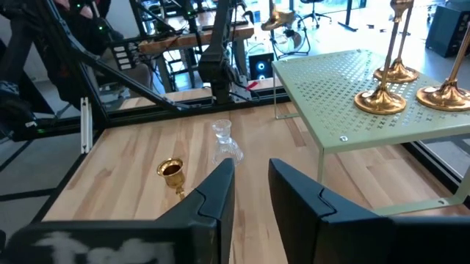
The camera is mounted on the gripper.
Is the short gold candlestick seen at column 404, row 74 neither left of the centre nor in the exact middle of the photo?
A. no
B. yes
B. yes
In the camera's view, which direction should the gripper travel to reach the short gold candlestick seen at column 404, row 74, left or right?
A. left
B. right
B. right
